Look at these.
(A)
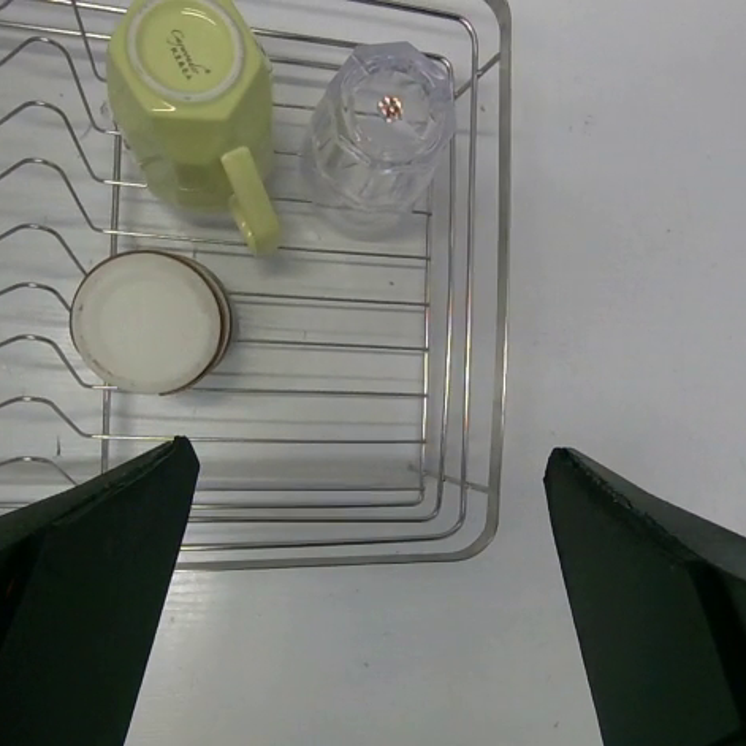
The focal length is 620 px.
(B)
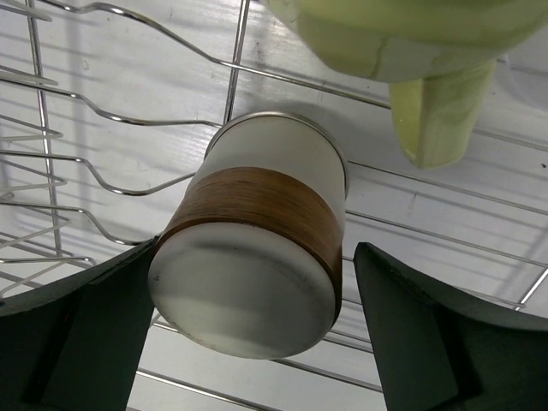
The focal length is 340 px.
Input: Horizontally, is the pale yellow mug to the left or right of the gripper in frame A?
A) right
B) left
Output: B
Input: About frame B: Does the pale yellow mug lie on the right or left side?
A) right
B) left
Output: A
